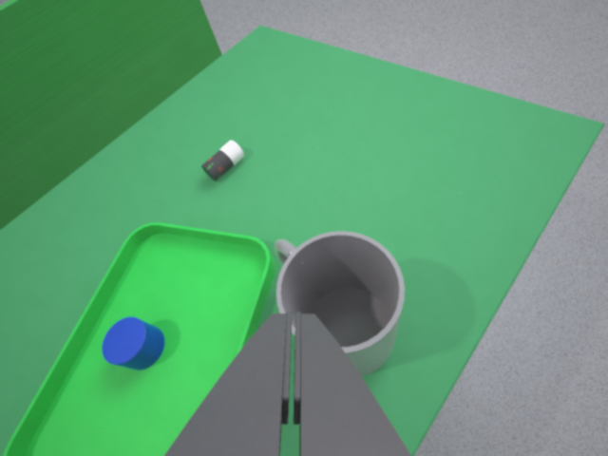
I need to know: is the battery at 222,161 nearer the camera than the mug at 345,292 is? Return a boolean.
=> False
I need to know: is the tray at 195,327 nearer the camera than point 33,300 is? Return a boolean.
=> True
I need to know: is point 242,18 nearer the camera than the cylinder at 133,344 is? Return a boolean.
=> False
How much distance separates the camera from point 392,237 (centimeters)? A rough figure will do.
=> 34 cm
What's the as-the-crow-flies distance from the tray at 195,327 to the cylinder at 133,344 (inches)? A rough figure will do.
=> 2 in
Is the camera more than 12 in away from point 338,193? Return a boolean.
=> True
